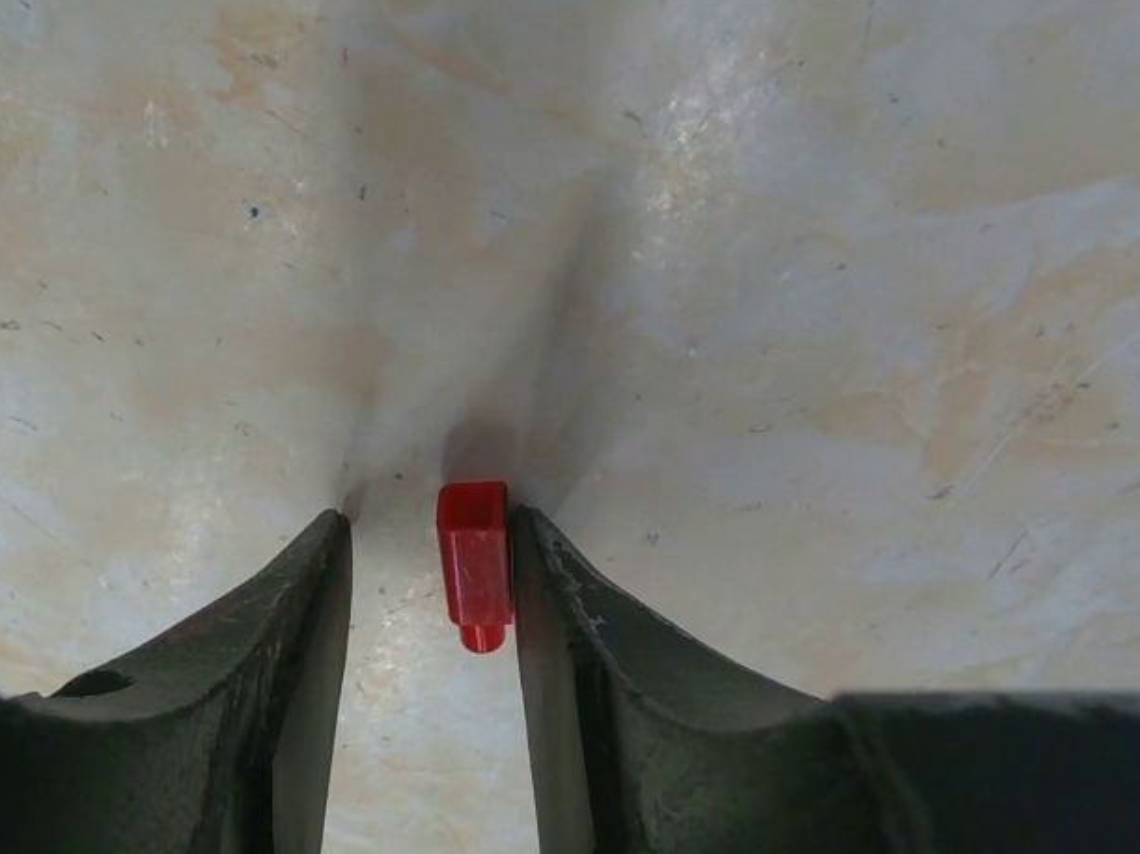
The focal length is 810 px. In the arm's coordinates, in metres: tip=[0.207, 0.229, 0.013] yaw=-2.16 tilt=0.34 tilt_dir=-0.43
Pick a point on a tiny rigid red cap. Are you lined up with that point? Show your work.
Tiny rigid red cap: pixel (472, 504)
Going straight down, the gripper lands at: (432, 523)
Error right in the picture ~ 0.008 m
Error up in the picture ~ 0.008 m
Picture right, in the arm's axes = (cos(yaw), sin(yaw)) = (cos(-2.16), sin(-2.16)) = (-0.556, -0.831)
Picture up, in the arm's axes = (-sin(yaw), cos(yaw)) = (0.831, -0.556)
Move = error right * picture right + error up * picture up = 0.008 * (-0.556, -0.831) + 0.008 * (0.831, -0.556) = (0.002, -0.011) m
Goal = tip + move = (0.207, 0.229) + (0.002, -0.011) = (0.209, 0.218) m
Distance to move = sqrt(0.002**2 + (-0.011)**2) = 0.011 m
Lined up (within 0.02 m)? 0.011 < 0.02, so yes
